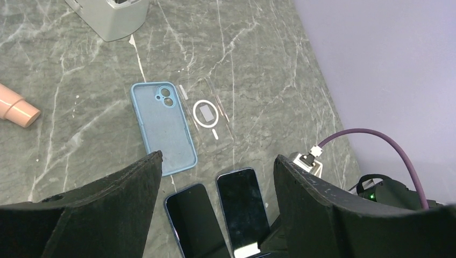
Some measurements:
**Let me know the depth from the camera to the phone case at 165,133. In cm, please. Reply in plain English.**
The phone case at 165,133 appears at a camera distance of 37.4 cm.

